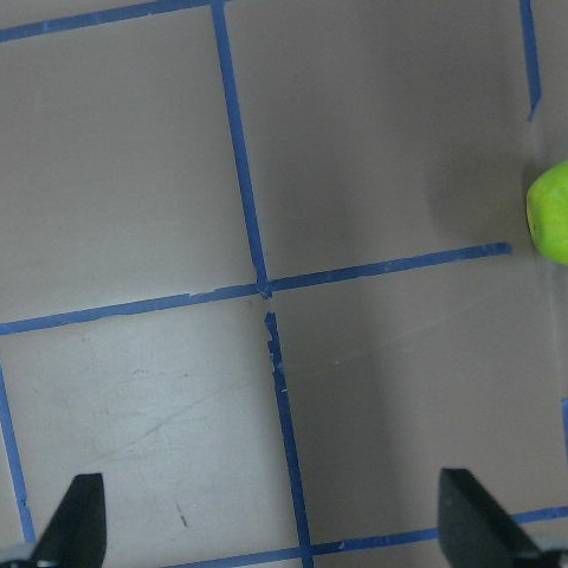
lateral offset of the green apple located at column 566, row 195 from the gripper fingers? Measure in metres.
right 0.234
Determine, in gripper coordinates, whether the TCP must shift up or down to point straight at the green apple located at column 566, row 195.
up
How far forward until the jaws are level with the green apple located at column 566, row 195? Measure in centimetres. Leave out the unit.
25.4
